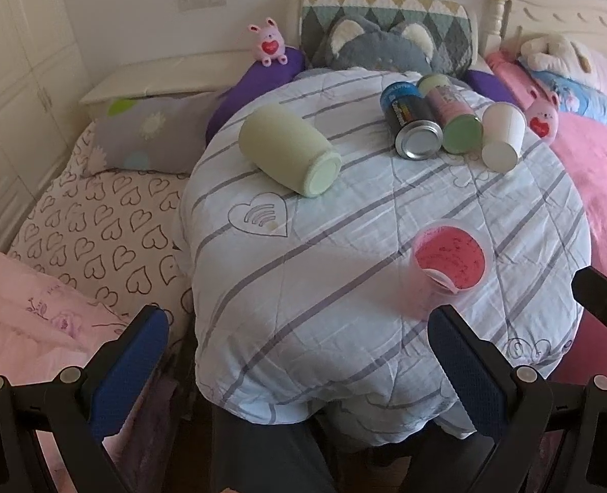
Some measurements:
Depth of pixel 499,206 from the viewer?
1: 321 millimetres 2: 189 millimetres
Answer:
1: 321 millimetres
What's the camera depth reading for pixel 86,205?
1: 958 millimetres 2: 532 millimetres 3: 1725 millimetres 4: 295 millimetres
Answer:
1: 958 millimetres
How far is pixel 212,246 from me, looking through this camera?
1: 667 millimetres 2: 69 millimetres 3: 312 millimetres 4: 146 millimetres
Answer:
3: 312 millimetres
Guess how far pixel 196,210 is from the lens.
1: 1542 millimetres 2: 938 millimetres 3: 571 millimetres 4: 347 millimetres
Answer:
4: 347 millimetres
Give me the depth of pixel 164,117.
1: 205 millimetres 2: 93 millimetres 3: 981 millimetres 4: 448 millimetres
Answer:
3: 981 millimetres
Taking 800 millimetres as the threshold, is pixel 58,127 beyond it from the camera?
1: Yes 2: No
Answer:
1: Yes
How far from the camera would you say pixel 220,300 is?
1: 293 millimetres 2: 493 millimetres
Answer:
1: 293 millimetres
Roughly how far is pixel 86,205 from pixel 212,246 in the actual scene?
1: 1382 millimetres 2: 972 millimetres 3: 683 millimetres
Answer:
2: 972 millimetres
